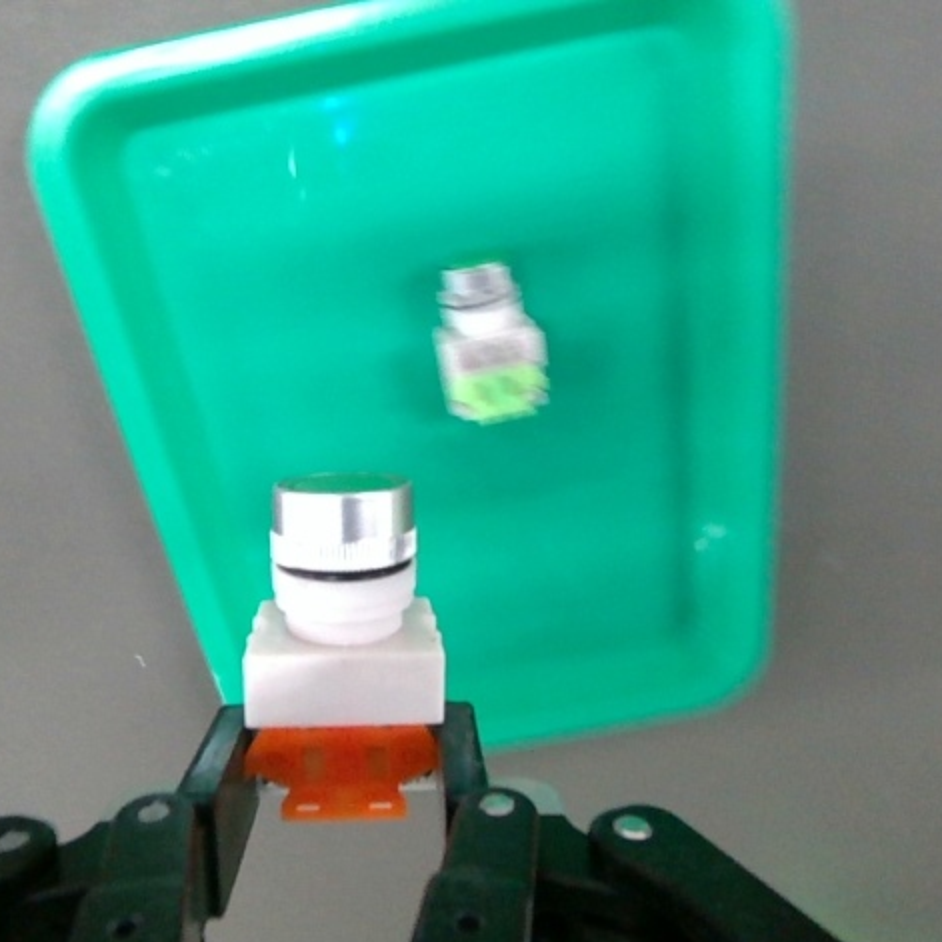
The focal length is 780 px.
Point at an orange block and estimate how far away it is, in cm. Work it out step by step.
Pixel: (339, 771)
Opposite edges: (342, 729), (342, 819)
Apparent size = 819 - 729 = 90 px
Actual size ≈ 1.7 cm
Distance = focal length × actual size / apparent size = 780 × 1.7 / 90 = 14.7 cm
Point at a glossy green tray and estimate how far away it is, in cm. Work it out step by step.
Pixel: (259, 191)
Opposite edges: (103, 372), (779, 372)
Apparent size = 779 - 103 = 676 px
Actual size ≈ 26.8 cm
Distance = focal length × actual size / apparent size = 780 × 26.8 / 676 = 30.9 cm
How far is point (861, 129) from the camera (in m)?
0.299
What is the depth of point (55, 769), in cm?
42.2
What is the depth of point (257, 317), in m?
0.319
